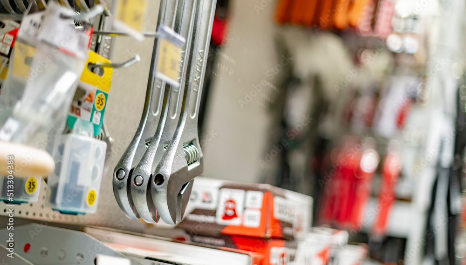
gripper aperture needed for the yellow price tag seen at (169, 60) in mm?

Roughly 26 mm.

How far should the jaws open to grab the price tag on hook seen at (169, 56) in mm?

About 29 mm.

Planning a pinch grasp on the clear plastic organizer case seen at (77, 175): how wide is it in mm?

Close to 51 mm.

